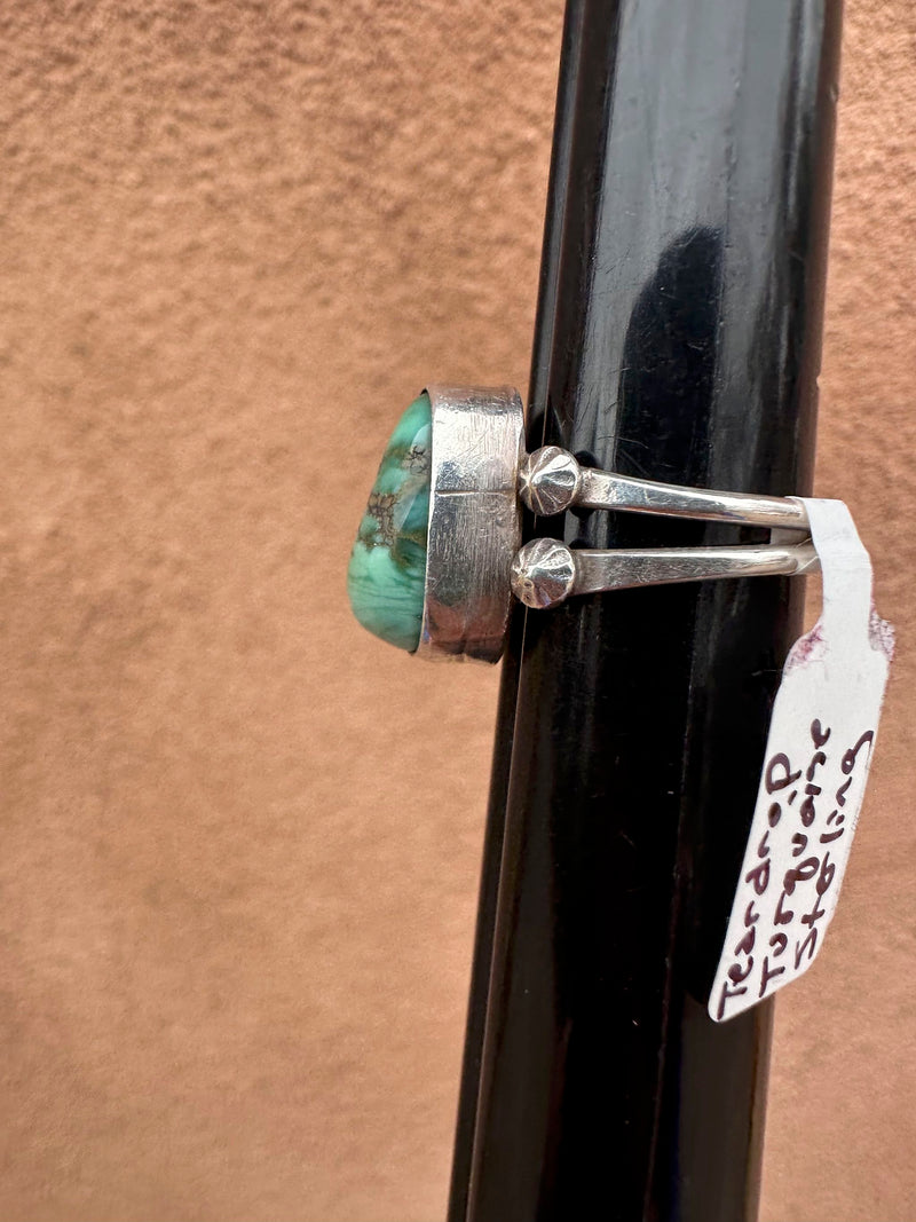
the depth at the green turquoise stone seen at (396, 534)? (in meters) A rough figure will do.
around 0.10 m

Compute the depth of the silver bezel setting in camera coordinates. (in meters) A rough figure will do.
around 0.09 m

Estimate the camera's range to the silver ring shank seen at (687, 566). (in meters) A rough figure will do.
around 0.09 m

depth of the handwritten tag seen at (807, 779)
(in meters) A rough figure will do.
around 0.09 m

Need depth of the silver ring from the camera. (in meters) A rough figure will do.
around 0.09 m

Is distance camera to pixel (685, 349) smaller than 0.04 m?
nope

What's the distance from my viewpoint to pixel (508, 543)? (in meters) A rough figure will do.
around 0.09 m

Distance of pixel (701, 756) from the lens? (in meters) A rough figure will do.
around 0.10 m

